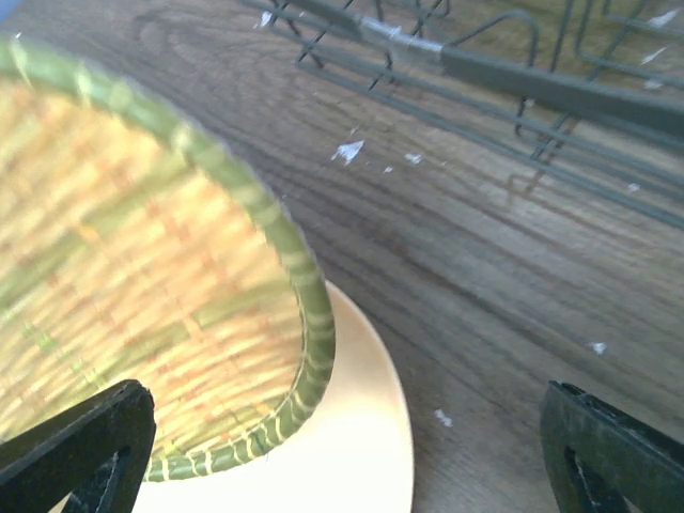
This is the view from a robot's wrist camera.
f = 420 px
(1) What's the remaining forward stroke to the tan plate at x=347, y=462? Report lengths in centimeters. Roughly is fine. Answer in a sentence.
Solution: Ignoring sideways offset, the tan plate at x=347, y=462 is ahead of the fingertips along the gripper's pointing direction by 6 cm.
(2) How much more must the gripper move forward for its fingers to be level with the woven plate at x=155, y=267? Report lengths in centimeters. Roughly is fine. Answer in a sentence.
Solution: The axial distance from the jaws to the woven plate at x=155, y=267 is 4 cm.
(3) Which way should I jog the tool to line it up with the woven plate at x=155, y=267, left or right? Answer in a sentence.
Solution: To center on the woven plate at x=155, y=267, the arm must translate left.
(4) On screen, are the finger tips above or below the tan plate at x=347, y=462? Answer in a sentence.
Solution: The finger tips appear above the tan plate at x=347, y=462 in the photo.
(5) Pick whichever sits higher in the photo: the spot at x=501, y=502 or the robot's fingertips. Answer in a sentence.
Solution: The robot's fingertips are higher in the photo.
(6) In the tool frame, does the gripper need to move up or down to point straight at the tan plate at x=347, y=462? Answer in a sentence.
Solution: In the end effector's frame, the vertical direction toward the tan plate at x=347, y=462 is down.
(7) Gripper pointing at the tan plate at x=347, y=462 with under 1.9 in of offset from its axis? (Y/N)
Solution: N
